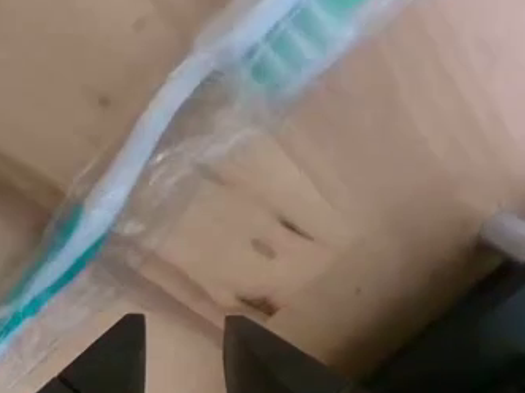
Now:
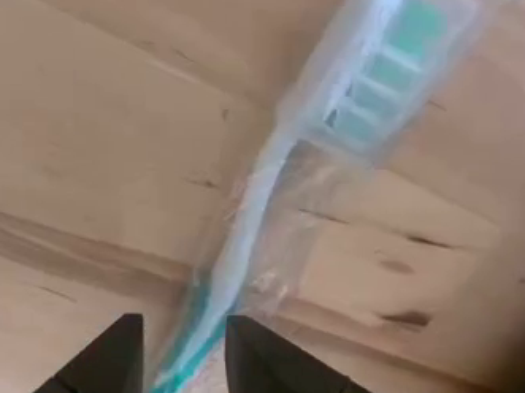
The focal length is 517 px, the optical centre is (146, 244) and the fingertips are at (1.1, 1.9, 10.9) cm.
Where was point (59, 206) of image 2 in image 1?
out of view
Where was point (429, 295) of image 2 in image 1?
[281, 285]
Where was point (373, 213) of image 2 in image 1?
[253, 182]
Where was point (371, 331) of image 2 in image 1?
[223, 311]
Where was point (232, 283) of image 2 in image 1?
[100, 223]
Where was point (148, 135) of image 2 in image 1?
[51, 20]
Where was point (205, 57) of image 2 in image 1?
out of view
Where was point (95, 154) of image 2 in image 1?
out of view
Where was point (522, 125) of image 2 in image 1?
[392, 132]
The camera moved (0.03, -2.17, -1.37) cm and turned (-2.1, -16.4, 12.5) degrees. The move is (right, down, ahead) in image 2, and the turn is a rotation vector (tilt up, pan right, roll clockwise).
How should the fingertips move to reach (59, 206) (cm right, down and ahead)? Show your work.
In image 1: out of view, so can't triangulate
Depth ≈ 12.1 cm
Right of the camera = (x − centre x) × depth / focal length = (59 − 146) × 12.1 / 517 = -2.0 cm
Down from the camera = (y − centre y) × depth / focal length = (206 − 244) × 12.1 / 517 = -0.9 cm
Offset = (right, down, depth) − fingertips = (-2.0, -0.9, 12.1) − (1.1, 1.9, 10.9) = (-3.1, -2.8, 1.2) cm
Between the fingers? no
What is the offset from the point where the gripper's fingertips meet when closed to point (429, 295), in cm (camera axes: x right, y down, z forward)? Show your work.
In image 1: (281, 285)
Lens distortion: small
With the camera's turn undone = (281, 285) rotated by (2.1, 16.4, -12.5) degrees = (460, 218)
Disparity in y = 218 − 295 = -77 px
Pixels from centre = 218 − 244 = -26 px
Depth = (focal length × move down − pixels from centre × move ahead) / disparity = (517 × (-2.17) − (-26) × (-1.37)) / (-77) = (-1121.89 − 35.62) / (-77) = -1157.51 / (-77) = 15.0 cm
Right of the camera = (x − centre x) × depth / focal length = (429 − 146) × 15.0 / 517 = 8.2 cm
Down from the camera = (y − centre y) × depth / focal length = (295 − 244) × 15.0 / 517 = 1.5 cm
Offset = (right, down, depth) − fingertips = (8.2, 1.5, 15.0) − (1.1, 1.9, 10.9) = (7.1, -0.4, 4.1) cm
Between the fingers? no
